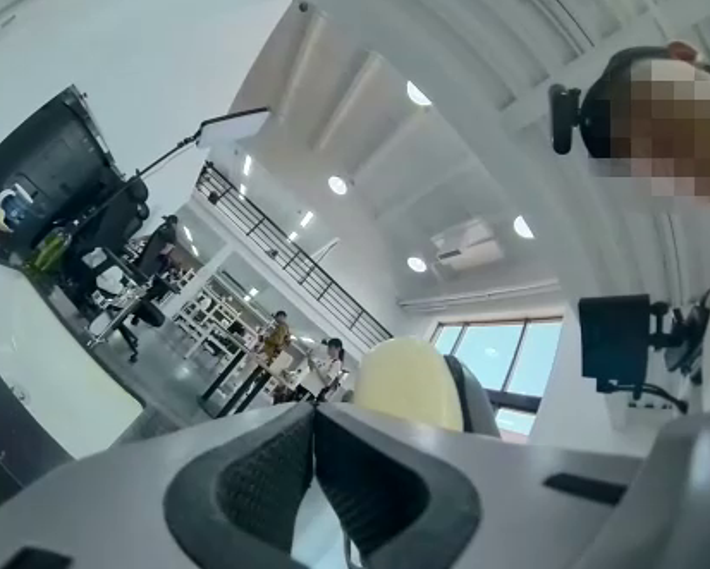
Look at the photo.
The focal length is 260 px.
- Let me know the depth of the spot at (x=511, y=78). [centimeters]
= 120.3
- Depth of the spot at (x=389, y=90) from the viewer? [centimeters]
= 420.7
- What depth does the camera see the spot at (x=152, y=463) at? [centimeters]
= 4.9
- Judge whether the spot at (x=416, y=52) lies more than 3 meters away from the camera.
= no
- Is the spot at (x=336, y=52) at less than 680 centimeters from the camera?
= yes
